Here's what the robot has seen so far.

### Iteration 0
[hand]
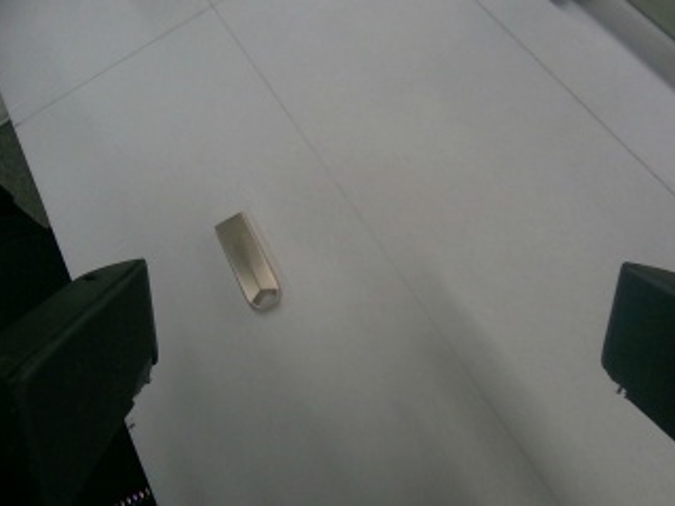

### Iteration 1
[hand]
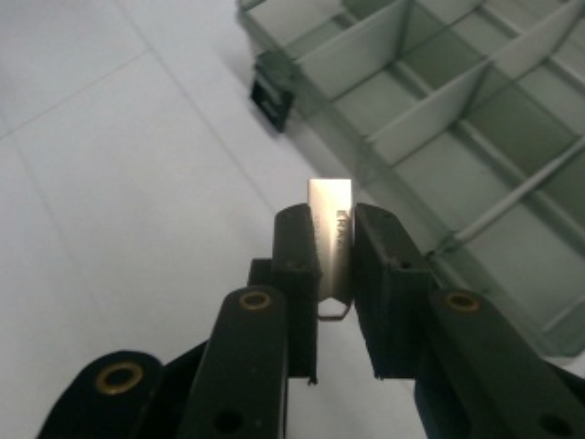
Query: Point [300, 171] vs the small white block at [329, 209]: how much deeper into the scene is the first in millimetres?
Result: 97 millimetres
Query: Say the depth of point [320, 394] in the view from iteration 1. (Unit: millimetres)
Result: 160 millimetres
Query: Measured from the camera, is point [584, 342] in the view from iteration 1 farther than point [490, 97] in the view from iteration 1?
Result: no
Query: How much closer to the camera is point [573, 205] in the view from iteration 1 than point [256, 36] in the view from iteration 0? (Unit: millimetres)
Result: 34 millimetres
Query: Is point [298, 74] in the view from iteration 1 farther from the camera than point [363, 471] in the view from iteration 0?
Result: yes
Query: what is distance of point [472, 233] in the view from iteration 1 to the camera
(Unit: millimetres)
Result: 140 millimetres
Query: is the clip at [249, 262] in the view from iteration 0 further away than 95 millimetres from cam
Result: yes
